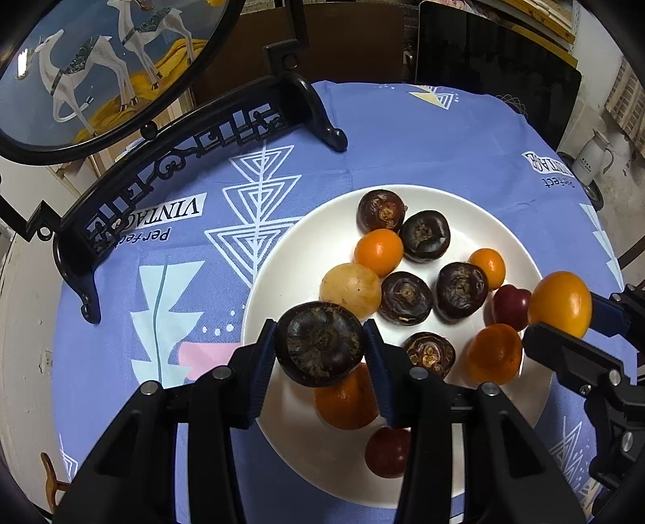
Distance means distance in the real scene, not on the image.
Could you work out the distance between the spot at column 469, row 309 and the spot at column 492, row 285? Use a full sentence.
A straight line from the spot at column 469, row 309 to the spot at column 492, row 285 would be 1.3 inches long.

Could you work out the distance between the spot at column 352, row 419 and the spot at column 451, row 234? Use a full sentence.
A straight line from the spot at column 352, row 419 to the spot at column 451, row 234 would be 6.9 inches long.

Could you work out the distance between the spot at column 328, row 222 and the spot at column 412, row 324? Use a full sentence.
A straight line from the spot at column 328, row 222 to the spot at column 412, row 324 would be 4.1 inches long.

